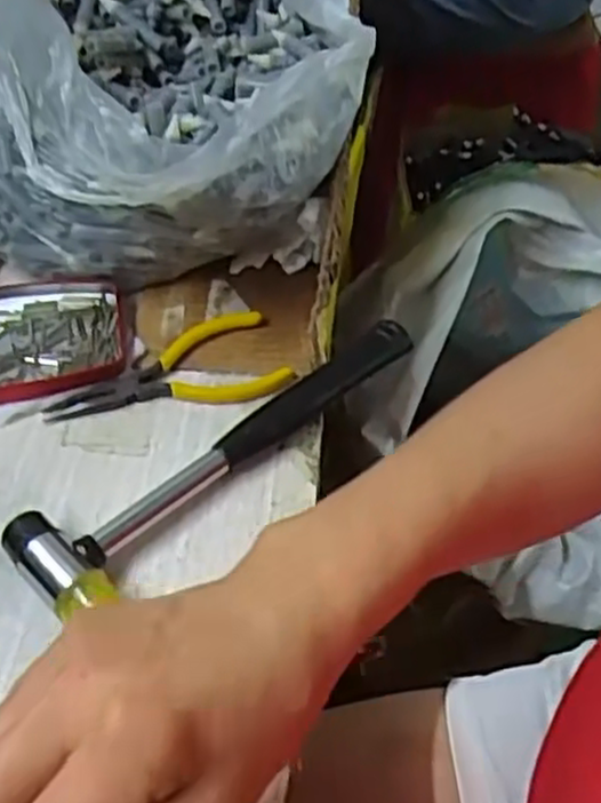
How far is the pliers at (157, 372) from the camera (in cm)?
45.5
